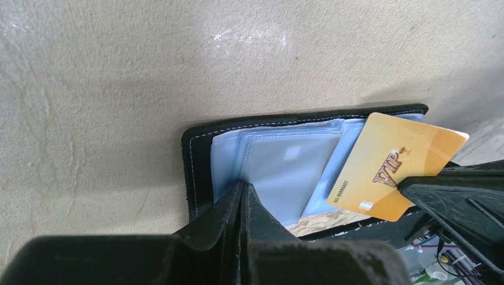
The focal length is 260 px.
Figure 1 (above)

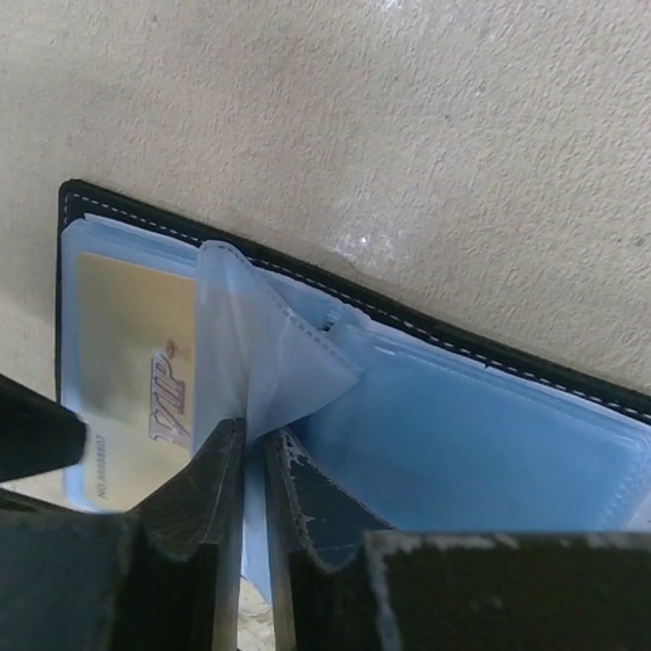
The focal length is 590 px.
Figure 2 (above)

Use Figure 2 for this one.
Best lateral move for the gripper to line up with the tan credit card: left.
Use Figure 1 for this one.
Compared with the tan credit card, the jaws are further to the left in the image.
